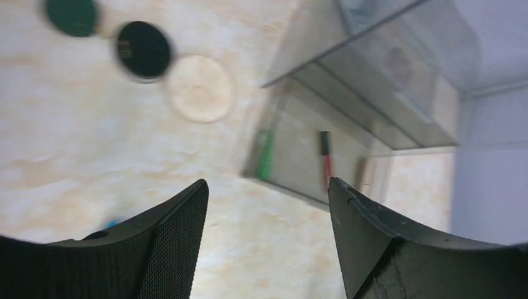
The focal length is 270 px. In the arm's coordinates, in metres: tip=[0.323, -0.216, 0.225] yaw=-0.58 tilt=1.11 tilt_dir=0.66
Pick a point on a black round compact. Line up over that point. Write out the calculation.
Black round compact: at (144, 47)
Going straight down, the gripper lands at: (172, 186)
Offset right in the image ≈ -0.047 m
Offset up in the image ≈ 0.148 m
Image right, in the arm's axes = (cos(yaw), sin(yaw)) = (cos(-0.58), sin(-0.58)) = (0.836, -0.548)
Image up, in the arm's axes = (-sin(yaw), cos(yaw)) = (0.548, 0.836)
Move = offset right × image right + offset up × image up = -0.047 × (0.836, -0.548) + 0.148 × (0.548, 0.836) = (0.042, 0.149) m
Goal = tip + move = (0.323, -0.216) + (0.042, 0.149) = (0.365, -0.067) m
Length of the move = √(0.042² + 0.149²) = 0.155 m
Already lined up (within 0.02 m)? 0.155 ≥ 0.02, so no
